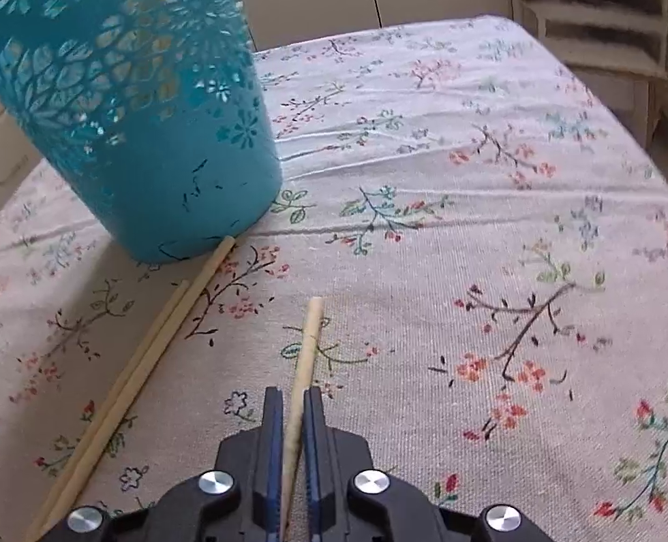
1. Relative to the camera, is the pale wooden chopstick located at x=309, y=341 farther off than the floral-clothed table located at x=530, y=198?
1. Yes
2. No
2.
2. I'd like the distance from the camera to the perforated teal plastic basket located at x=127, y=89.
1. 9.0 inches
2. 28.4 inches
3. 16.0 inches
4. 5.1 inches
4.
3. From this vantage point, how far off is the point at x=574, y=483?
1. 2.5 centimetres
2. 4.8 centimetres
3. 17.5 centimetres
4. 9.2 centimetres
4.
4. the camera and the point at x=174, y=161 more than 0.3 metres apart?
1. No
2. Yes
1.
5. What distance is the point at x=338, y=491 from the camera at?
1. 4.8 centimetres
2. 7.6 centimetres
2.
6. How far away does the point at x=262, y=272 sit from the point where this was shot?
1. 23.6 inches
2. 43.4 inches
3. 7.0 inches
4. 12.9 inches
3.
